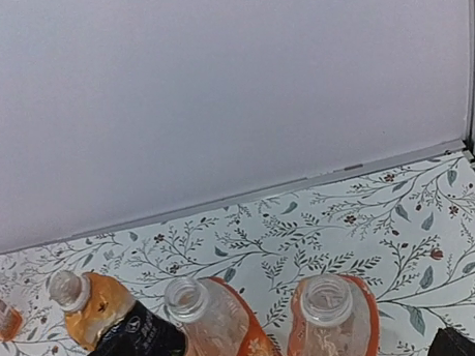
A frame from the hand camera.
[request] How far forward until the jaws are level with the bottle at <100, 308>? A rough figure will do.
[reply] 11 centimetres
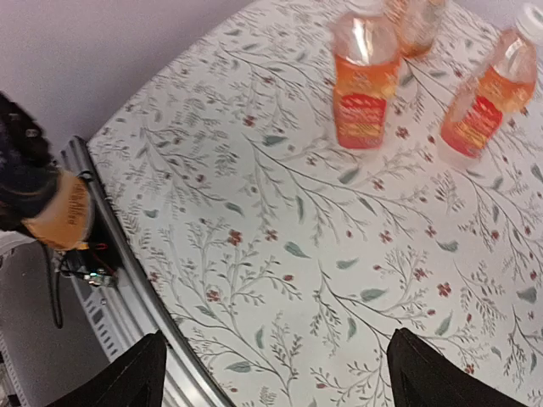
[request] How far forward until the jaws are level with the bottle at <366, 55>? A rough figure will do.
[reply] 17 centimetres
